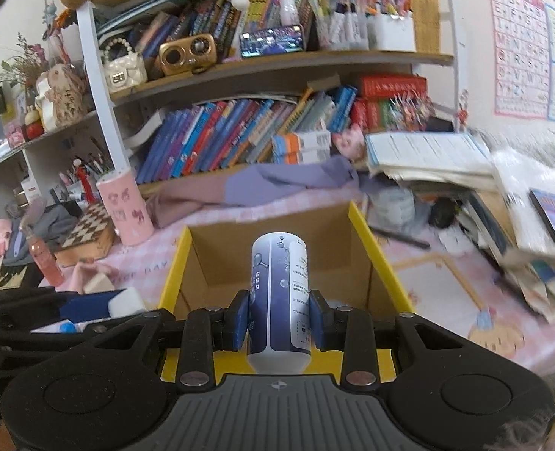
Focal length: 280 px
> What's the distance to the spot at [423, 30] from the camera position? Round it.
The depth at the spot at [423, 30] is 0.54 meters.
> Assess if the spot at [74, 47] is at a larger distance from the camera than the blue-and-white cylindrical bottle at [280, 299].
Yes.
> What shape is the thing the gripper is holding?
A rounded cylinder
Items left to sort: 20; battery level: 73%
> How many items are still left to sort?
There are 20 items left to sort.
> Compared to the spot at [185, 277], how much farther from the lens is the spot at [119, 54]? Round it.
Measured from the camera, the spot at [119, 54] sits behind the spot at [185, 277] by 0.20 meters.
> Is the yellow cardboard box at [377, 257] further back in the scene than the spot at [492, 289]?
No.
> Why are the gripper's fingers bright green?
The gripper's fingers are actually black, not green.
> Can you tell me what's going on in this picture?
A black gripper holds a blue-and-white cylindrical object in front of an open yellow-edged box, on a cluttered table with shelves of books behind it.
